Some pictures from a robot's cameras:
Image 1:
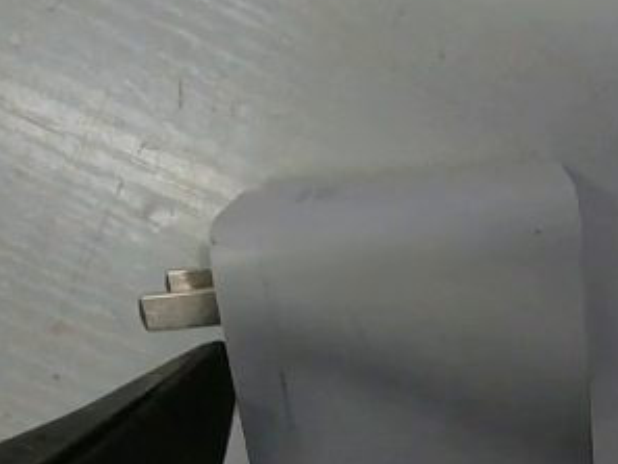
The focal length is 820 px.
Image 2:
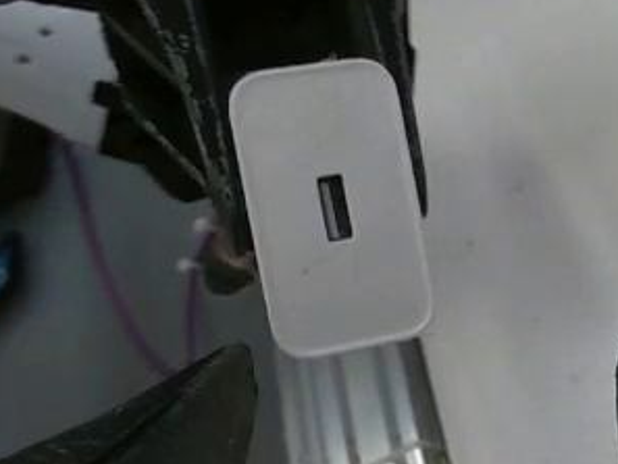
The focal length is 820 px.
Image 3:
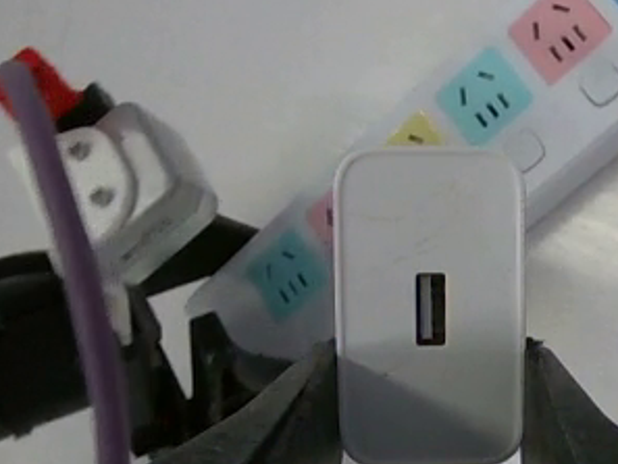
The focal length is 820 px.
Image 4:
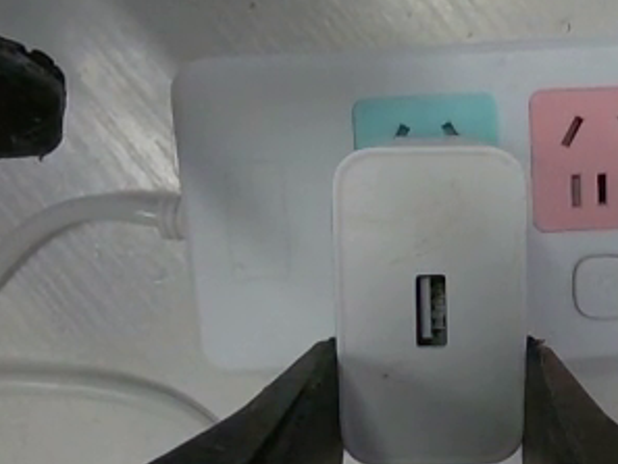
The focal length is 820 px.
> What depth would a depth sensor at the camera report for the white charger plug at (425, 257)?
Depth: 0.133 metres.
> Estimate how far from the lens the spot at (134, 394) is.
The depth is 0.248 metres.
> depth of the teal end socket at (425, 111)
It's roughly 0.194 metres from the lens.
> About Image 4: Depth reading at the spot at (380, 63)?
It's about 0.195 metres away.
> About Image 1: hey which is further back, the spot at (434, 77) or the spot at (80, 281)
The spot at (80, 281) is farther.
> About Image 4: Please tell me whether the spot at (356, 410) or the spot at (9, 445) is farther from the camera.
Looks like the spot at (9, 445).
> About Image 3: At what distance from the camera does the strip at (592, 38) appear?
The depth is 0.326 metres.
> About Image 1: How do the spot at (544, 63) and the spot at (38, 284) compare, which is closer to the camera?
Going with the spot at (544, 63).
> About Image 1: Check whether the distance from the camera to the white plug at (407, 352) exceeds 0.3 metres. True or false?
false
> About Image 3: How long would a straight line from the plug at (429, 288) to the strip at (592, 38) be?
About 0.232 metres, straight-line.
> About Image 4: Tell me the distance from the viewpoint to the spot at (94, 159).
Around 0.241 metres.
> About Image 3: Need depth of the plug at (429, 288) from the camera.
0.134 metres, roughly.
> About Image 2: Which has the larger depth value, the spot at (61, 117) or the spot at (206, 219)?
It's the spot at (206, 219).
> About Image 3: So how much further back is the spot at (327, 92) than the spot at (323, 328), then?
It's 0.060 metres farther away.
